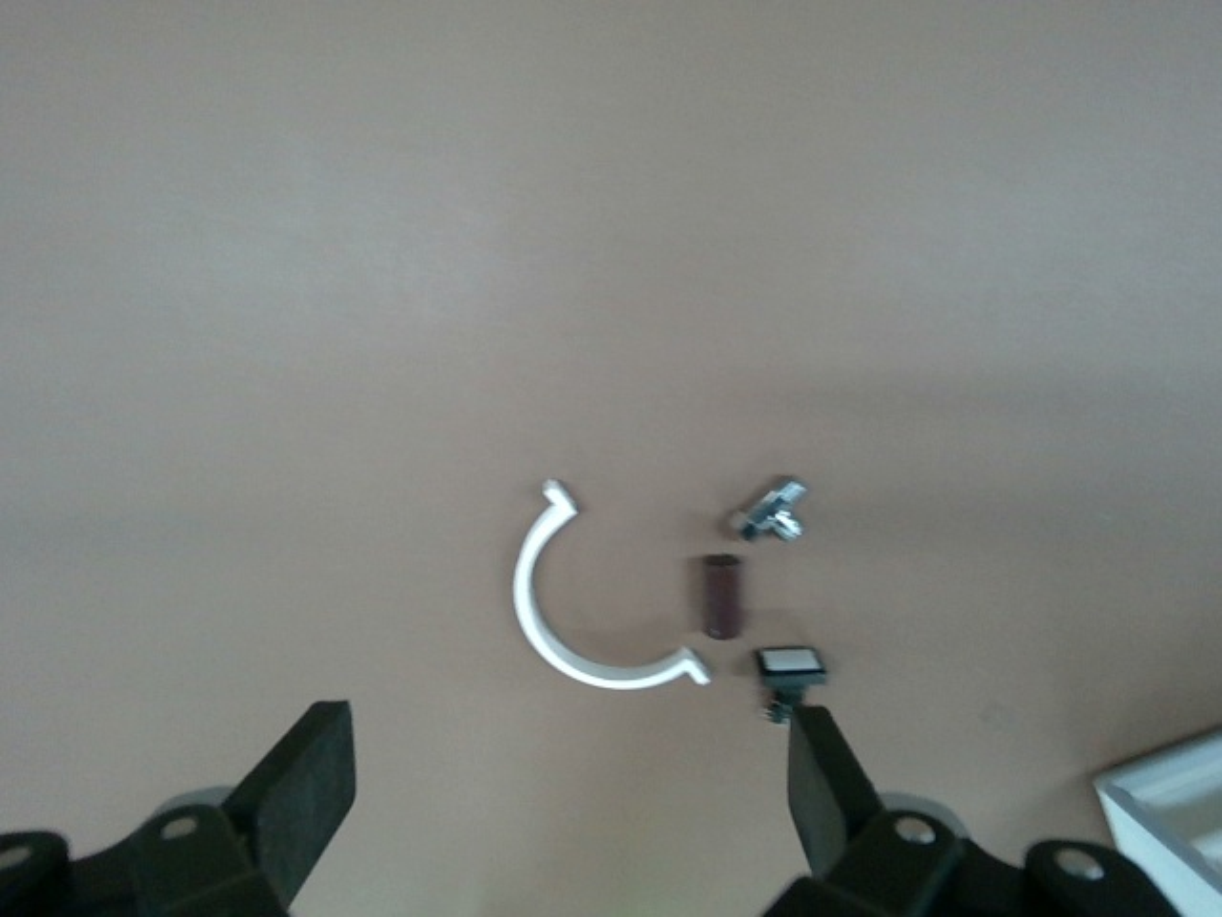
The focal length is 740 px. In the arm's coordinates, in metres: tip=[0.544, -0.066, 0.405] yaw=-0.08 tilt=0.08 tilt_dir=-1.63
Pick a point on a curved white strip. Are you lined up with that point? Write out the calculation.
Curved white strip: pixel (680, 663)
Where the gripper would land: (602, 459)
Offset right in the picture ≈ 0.057 m
Offset up in the picture ≈ -0.162 m
Picture right, in the arm's axes = (cos(yaw), sin(yaw)) = (cos(-0.08), sin(-0.08)) = (0.997, -0.080)
Picture up, in the arm's axes = (-sin(yaw), cos(yaw)) = (0.080, 0.997)
Move = offset right × picture right + offset up × picture up = 0.057 × (0.997, -0.080) + (-0.162) × (0.080, 0.997) = (0.044, -0.166) m
Goal = tip + move = (0.544, -0.066) + (0.044, -0.166) = (0.588, -0.232) m
Distance to move = √(0.044² + (-0.166)²) = 0.172 m
Lined up (within 0.02 m)? 0.172 ≥ 0.02, so no
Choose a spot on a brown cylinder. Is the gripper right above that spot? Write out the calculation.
Brown cylinder: pixel (722, 568)
Where the gripper would land: (602, 459)
Offset right in the picture ≈ 0.089 m
Offset up in the picture ≈ -0.083 m
Picture right, in the arm's axes = (cos(yaw), sin(yaw)) = (cos(-0.08), sin(-0.08)) = (0.997, -0.080)
Picture up, in the arm's axes = (-sin(yaw), cos(yaw)) = (0.080, 0.997)
Move = offset right × picture right + offset up × picture up = 0.089 × (0.997, -0.080) + (-0.083) × (0.080, 0.997) = (0.082, -0.090) m
Goal = tip + move = (0.544, -0.066) + (0.082, -0.090) = (0.626, -0.156) m
Distance to move = √(0.082² + (-0.090)²) = 0.122 m
Lined up (within 0.02 m)? 0.122 ≥ 0.02, so no
